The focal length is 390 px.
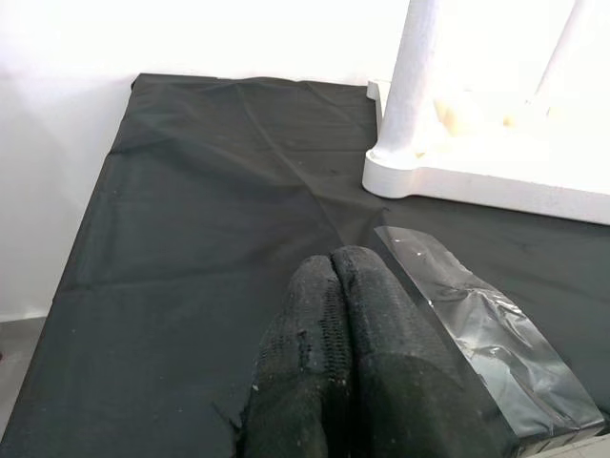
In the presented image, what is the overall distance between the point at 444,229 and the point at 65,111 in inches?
28.68

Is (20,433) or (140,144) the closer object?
(20,433)

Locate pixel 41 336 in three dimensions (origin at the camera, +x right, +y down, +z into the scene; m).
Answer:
(-0.153, 0.062, 0.221)

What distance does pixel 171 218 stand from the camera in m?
0.32

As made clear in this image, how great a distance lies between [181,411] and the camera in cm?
18.6

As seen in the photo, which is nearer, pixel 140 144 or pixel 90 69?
pixel 140 144

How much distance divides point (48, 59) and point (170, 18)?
0.723ft

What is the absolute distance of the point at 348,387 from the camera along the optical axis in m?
0.06

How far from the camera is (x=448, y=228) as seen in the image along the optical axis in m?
0.34

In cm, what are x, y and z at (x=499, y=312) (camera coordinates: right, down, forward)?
(12.5, 5.5, 25.3)

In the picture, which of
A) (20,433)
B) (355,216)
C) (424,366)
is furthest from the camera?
(355,216)

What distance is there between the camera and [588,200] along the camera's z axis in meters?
0.36

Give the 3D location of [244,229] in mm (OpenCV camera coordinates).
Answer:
(-51, 1, 312)

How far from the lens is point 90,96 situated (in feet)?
2.37

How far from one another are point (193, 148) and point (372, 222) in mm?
214

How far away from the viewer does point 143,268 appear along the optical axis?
27.3cm

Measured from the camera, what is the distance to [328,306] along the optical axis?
72 mm

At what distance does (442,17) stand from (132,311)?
310 mm

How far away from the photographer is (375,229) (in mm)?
325

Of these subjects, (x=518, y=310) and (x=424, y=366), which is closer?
(x=424, y=366)

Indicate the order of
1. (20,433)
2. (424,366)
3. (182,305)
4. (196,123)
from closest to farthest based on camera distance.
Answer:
(424,366) < (20,433) < (182,305) < (196,123)

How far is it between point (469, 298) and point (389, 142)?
172 mm

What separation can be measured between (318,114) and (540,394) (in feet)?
1.51
